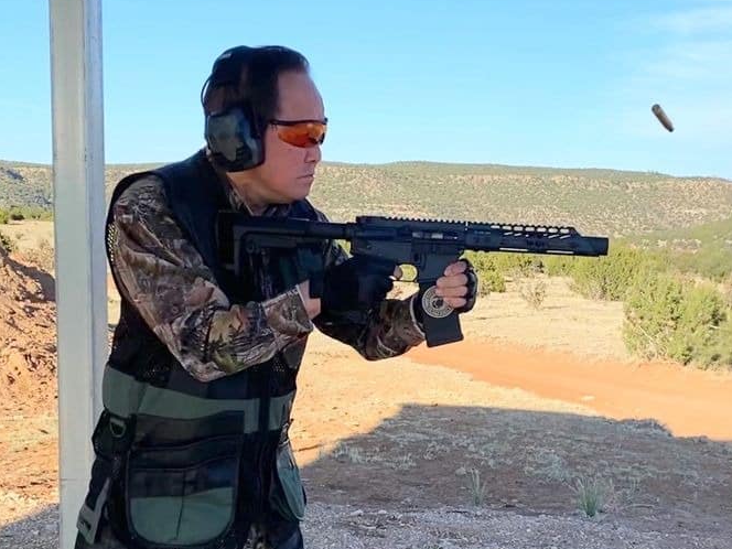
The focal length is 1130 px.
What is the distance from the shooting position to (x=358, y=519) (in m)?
6.79

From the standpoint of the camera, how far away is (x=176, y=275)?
6.78 ft

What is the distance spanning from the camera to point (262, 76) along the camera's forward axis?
2.22m

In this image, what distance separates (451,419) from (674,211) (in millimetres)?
44073

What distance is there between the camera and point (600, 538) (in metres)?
6.33

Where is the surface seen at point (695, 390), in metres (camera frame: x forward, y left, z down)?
(14.93, -4.43, 1.56)

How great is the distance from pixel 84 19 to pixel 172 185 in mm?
1176

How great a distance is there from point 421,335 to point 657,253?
98.9 feet

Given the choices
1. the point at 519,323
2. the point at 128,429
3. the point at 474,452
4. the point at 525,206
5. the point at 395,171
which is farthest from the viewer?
the point at 395,171

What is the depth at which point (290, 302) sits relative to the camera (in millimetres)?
2073

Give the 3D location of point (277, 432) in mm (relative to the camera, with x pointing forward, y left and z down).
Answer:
(2330, 183, 328)

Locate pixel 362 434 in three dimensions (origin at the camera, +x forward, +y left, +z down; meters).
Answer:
(10.57, 0.04, 1.51)

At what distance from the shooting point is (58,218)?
10.5 feet

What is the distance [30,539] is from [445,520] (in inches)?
95.1

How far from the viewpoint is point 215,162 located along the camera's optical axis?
2.26m

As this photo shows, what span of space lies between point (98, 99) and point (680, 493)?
6282 mm

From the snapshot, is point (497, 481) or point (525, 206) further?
point (525, 206)

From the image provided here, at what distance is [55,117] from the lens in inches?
125

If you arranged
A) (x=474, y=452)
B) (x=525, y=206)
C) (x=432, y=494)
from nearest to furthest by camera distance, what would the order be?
(x=432, y=494), (x=474, y=452), (x=525, y=206)

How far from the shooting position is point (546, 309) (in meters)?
25.5

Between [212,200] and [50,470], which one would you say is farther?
[50,470]

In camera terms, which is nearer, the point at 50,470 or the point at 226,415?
the point at 226,415

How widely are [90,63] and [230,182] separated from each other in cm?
107
